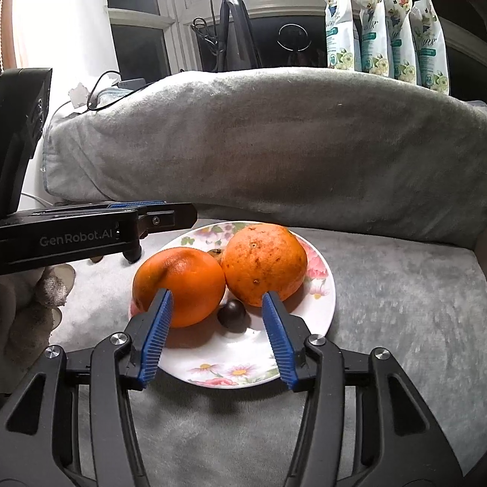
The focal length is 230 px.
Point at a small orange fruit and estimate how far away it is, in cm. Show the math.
Pixel: (194, 276)
Opposite edges: (140, 266), (218, 304)
Span in the image = √((218 - 140)² + (304 - 266)²) = 87 px
Actual span ≈ 6.7 cm
Distance from the camera = focal length × actual span / span in the image = 230 × 6.7 / 87 = 17.7 cm
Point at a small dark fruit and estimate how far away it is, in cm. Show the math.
Pixel: (231, 315)
Opposite edges: (217, 315), (246, 315)
Span in the image = 246 - 217 = 29 px
Actual span ≈ 2.4 cm
Distance from the camera = focal length × actual span / span in the image = 230 × 2.4 / 29 = 19.0 cm
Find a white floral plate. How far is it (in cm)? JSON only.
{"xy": [204, 354], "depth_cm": 16.2}
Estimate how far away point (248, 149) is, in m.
0.247
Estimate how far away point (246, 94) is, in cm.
21.2
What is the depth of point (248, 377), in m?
0.129
